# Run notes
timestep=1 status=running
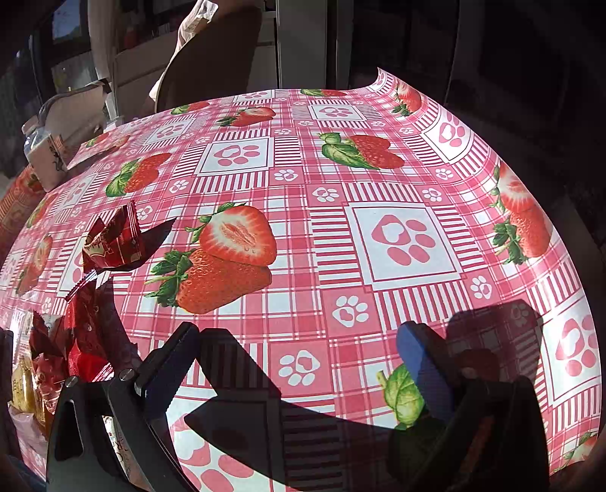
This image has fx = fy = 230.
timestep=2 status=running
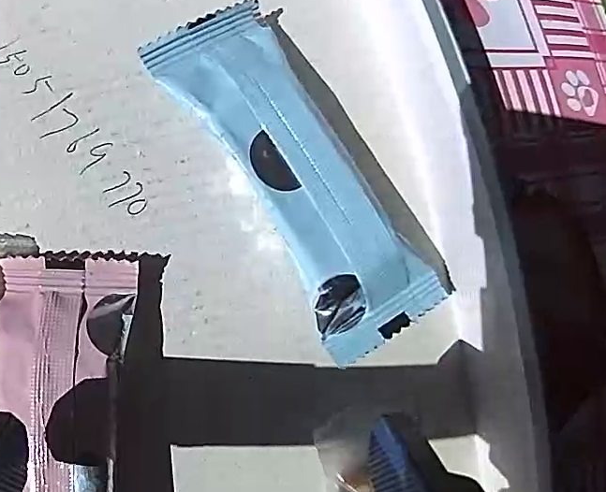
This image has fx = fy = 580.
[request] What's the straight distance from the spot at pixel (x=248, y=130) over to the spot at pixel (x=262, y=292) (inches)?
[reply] Approximately 1.7 inches
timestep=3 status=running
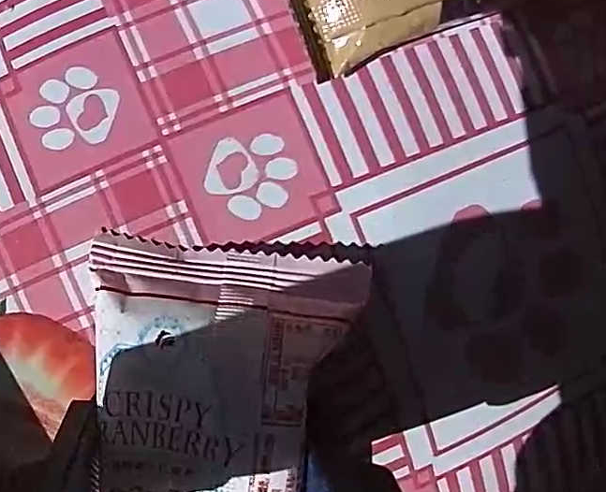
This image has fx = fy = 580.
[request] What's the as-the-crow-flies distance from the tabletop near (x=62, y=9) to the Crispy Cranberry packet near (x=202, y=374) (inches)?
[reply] Approximately 3.4 inches
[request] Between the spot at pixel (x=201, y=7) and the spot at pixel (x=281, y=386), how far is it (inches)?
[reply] Approximately 3.2 inches
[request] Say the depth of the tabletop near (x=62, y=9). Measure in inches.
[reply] Approximately 4.5 inches
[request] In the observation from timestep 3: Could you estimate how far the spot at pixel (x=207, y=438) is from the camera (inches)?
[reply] Approximately 4.1 inches
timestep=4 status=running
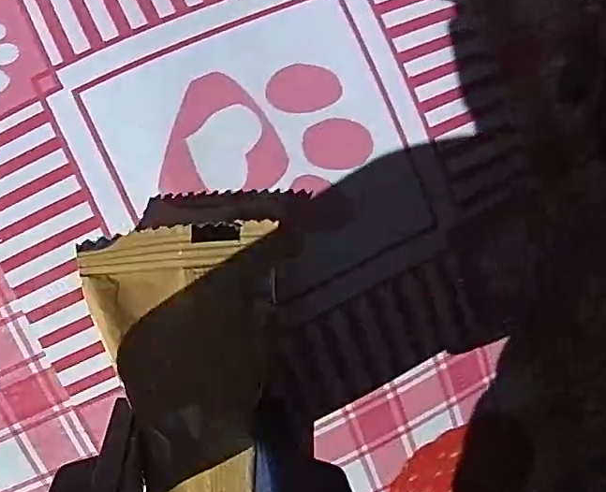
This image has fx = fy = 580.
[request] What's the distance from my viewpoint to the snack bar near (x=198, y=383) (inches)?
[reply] Approximately 4.2 inches
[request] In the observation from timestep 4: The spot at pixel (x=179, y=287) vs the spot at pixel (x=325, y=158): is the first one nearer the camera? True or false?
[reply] True
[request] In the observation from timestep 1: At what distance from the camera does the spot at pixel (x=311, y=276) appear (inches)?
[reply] Approximately 5.1 inches
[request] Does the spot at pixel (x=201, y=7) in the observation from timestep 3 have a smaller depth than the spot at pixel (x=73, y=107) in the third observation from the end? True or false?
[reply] True
